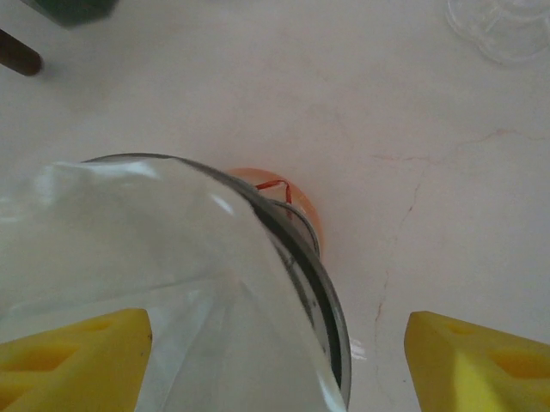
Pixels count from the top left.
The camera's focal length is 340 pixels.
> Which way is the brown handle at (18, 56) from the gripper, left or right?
left
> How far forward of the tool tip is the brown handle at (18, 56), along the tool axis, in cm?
17.2
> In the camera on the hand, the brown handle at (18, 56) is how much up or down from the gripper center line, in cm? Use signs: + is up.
6.1
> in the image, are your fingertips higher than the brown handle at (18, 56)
no
